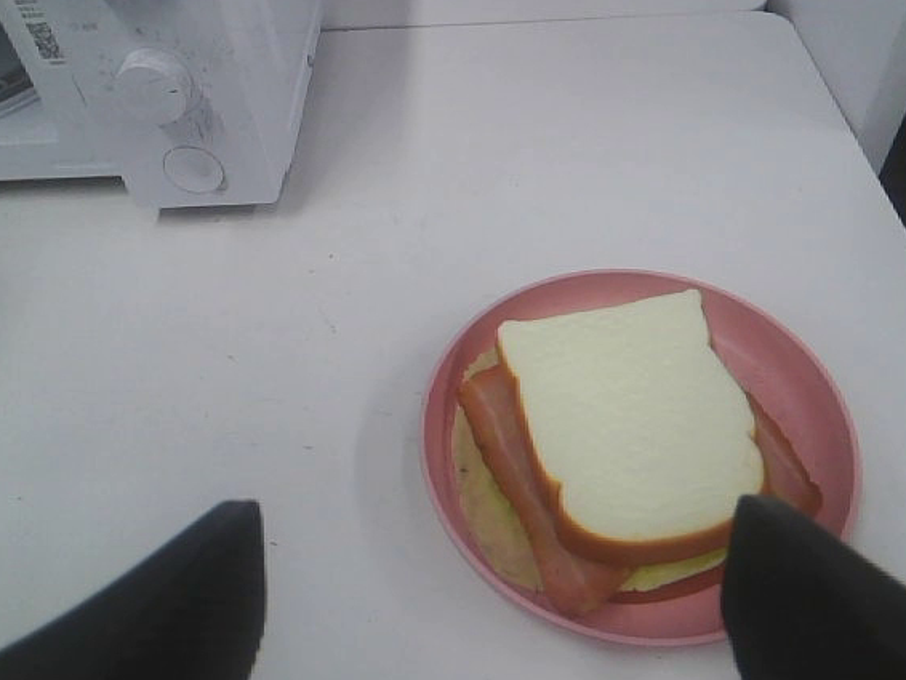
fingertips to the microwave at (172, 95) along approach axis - 36.3 cm
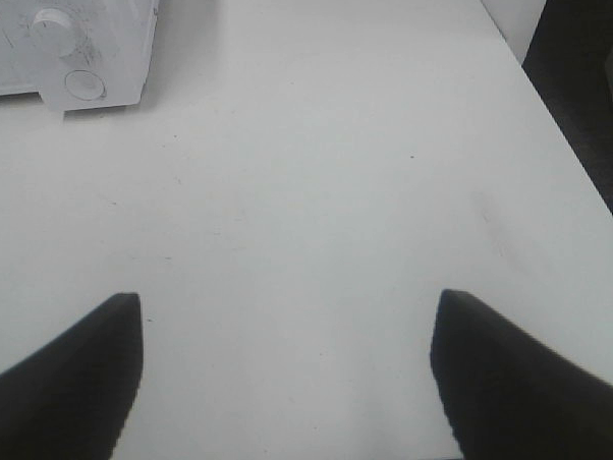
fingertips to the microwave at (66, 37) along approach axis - 35.5 cm
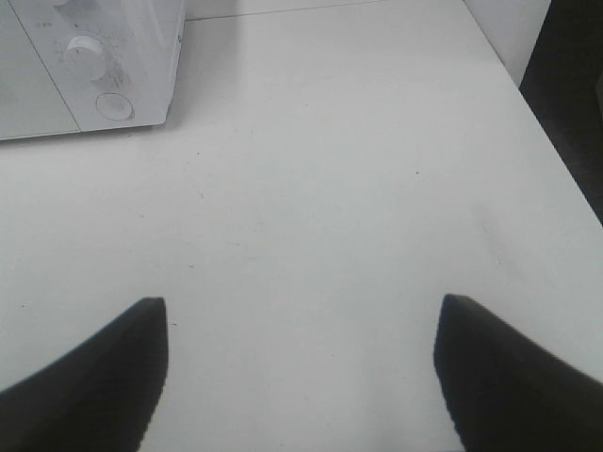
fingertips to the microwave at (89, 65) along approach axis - 35.7 cm
